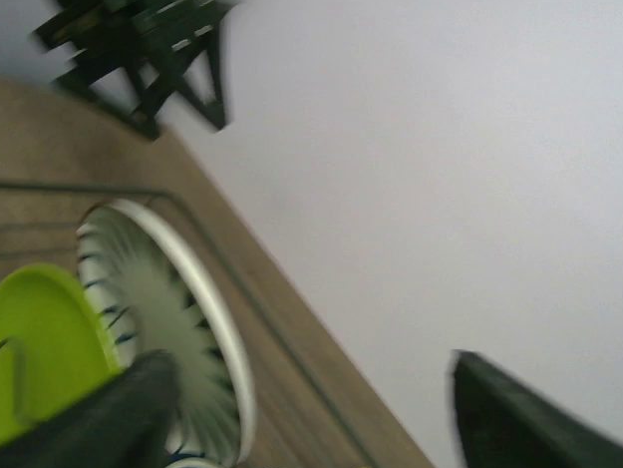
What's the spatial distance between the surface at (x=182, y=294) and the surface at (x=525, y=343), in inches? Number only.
20.1
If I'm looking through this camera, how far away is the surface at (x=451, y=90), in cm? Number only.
57.4
